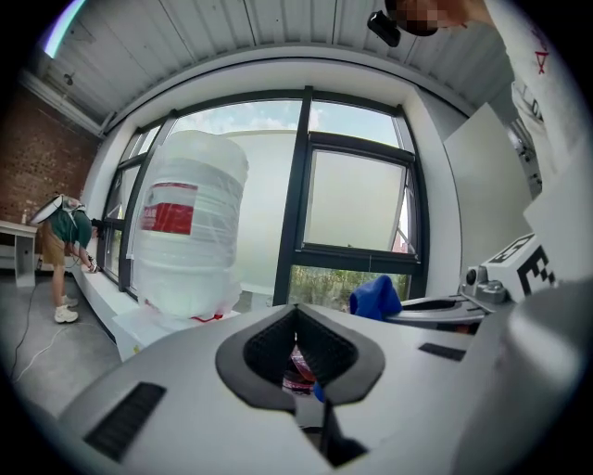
Operator: Checking: how far is the spot at pixel (388,256) from my camera right now in cm?
Robot: 77.0 centimeters
Operator: Of the spot at pixel (404,282) and the spot at pixel (334,111), which lies nearer to the camera?
Robot: the spot at pixel (404,282)
Operator: What's the camera depth reading for the spot at pixel (333,238) in cm?
Robot: 100.6 centimeters
